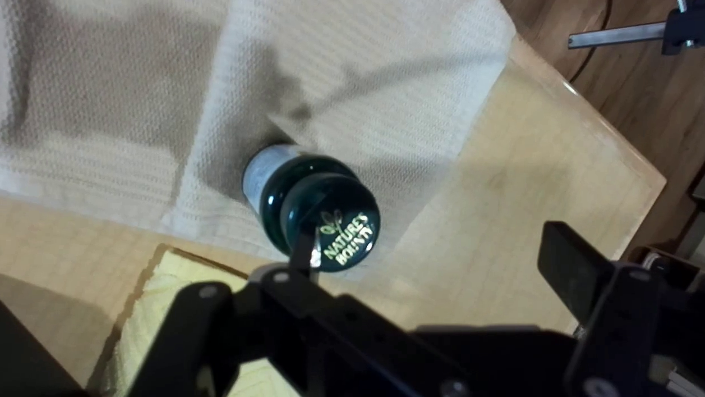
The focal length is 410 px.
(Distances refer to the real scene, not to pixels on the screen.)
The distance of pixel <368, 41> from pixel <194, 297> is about 19.8 cm.
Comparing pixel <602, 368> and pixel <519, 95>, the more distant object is pixel <519, 95>.
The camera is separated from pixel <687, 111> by 157.8 cm.
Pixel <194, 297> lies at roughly 10.4 cm from the camera.
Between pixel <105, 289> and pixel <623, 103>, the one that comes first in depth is pixel <105, 289>.
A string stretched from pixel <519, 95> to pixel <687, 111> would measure 173.7 cm.
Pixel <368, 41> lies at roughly 25.2 cm from the camera.
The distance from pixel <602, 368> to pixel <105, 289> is 25.7 cm.
